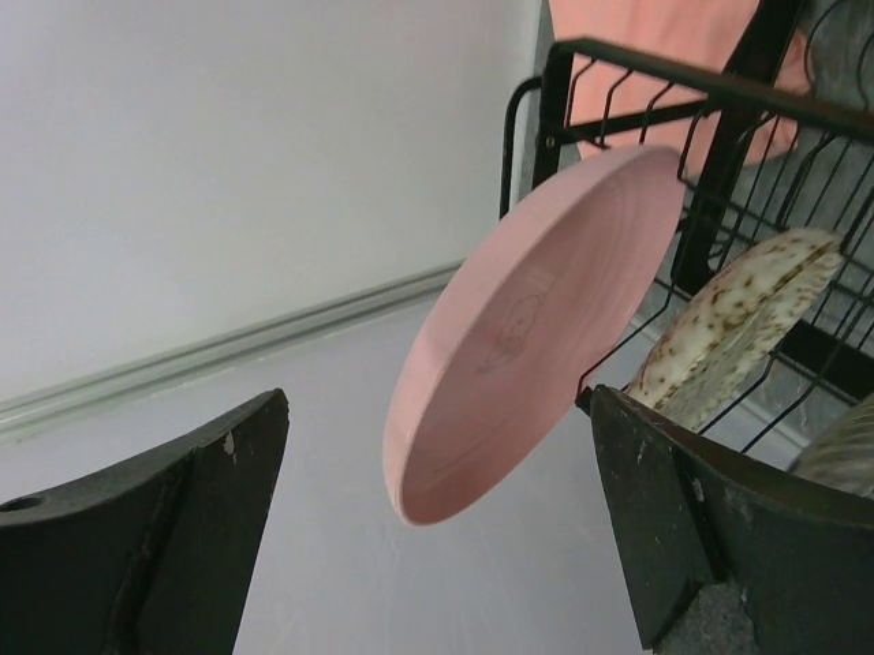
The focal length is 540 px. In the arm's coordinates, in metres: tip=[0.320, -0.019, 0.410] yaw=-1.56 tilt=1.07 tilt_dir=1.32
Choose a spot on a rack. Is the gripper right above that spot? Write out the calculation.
Rack: pixel (817, 184)
Spot straight below the gripper: (688, 296)
Error right in the picture ~ -0.103 m (measured parallel to the ground, though from here the point appears right of the landing spot)
Error up in the picture ~ -0.051 m (measured parallel to the ground, though from here the point appears above the landing spot)
Picture right, in the arm's axes = (cos(yaw), sin(yaw)) = (cos(-1.56), sin(-1.56)) = (0.011, -1.000)
Picture up, in the arm's axes = (-sin(yaw), cos(yaw)) = (1.000, 0.011)
Move = error right * picture right + error up * picture up = -0.103 * (0.011, -1.000) + (-0.051) * (1.000, 0.011) = (-0.052, 0.102) m
Goal = tip + move = (0.320, -0.019) + (-0.052, 0.102) = (0.268, 0.083) m
Length of the move = sqrt((-0.052)**2 + 0.102**2) = 0.114 m
Lined up (within 0.02 m)? 0.114 >= 0.02, so no
